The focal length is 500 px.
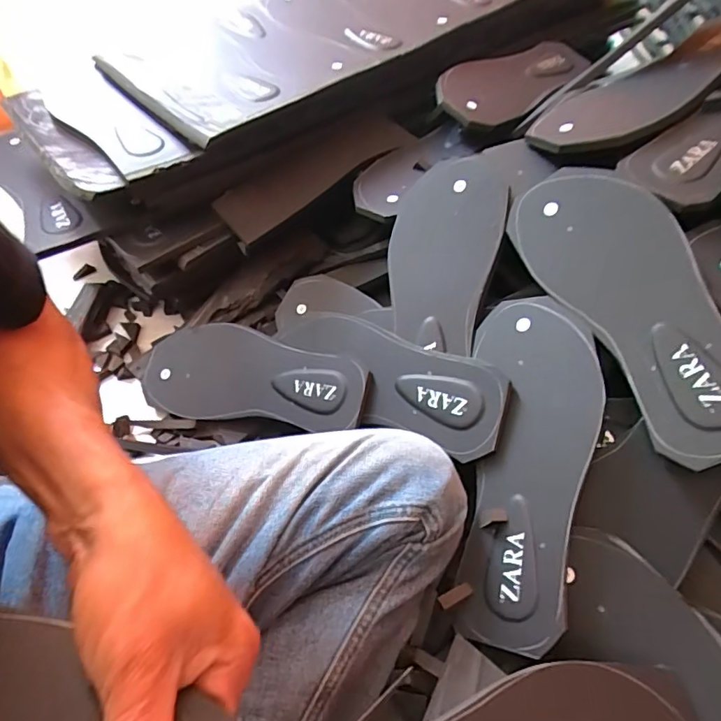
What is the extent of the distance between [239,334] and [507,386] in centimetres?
27.5

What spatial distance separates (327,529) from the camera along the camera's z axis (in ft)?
1.09

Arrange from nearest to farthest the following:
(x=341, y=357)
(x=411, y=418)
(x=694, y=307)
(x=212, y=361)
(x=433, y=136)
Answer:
(x=694, y=307), (x=411, y=418), (x=341, y=357), (x=212, y=361), (x=433, y=136)

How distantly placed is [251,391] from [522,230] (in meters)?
0.29

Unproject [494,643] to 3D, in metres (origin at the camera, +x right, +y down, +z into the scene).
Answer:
(0.090, 0.188, 0.336)

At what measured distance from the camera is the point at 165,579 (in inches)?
7.85

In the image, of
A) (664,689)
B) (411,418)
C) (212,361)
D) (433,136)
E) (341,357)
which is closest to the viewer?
(664,689)

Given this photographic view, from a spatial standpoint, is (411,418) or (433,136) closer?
(411,418)

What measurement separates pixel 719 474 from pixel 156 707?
0.36 metres

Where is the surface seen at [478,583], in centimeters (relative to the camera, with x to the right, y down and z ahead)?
(8.3, 15.8, 35.6)

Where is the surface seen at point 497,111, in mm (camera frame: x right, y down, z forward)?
(159, -288, 583)

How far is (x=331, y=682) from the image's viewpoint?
0.32 m

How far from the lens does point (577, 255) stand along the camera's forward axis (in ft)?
1.32

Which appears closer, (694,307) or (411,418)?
(694,307)

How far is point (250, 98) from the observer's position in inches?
20.69

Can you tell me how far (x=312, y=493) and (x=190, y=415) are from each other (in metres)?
0.22

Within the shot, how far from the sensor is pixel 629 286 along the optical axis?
1.225ft

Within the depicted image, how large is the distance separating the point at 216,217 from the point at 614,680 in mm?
525

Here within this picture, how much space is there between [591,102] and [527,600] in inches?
17.61

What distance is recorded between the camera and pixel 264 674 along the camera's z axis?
319 mm

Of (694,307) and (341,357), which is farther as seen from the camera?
(341,357)

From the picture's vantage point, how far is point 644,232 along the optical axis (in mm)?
376

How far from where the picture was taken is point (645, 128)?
41.8 cm
